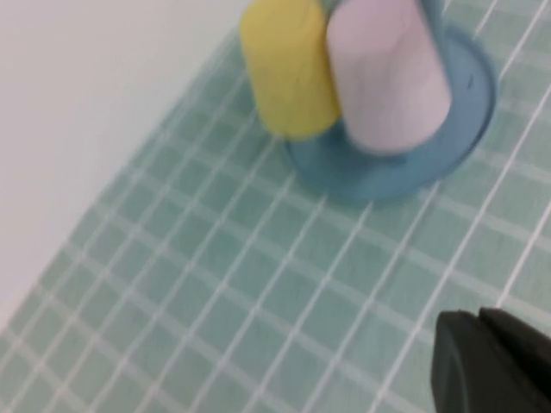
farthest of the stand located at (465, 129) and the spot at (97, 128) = the spot at (97, 128)
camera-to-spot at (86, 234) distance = 49.8 centimeters
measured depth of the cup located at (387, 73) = 33.4 centimeters
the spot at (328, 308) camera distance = 39.0 centimeters
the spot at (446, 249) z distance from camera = 38.4 centimeters
